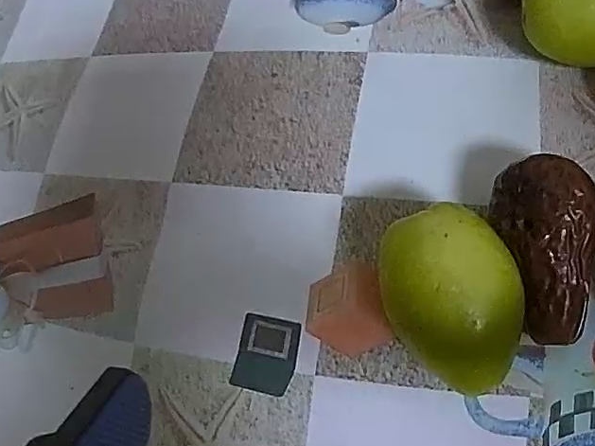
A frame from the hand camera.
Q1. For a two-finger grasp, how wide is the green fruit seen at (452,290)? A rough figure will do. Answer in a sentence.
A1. The width across the green fruit seen at (452,290) works out to 37 millimeters.

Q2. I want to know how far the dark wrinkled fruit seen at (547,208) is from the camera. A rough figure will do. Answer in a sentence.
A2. From the lens, the dark wrinkled fruit seen at (547,208) is about 159 millimeters away.

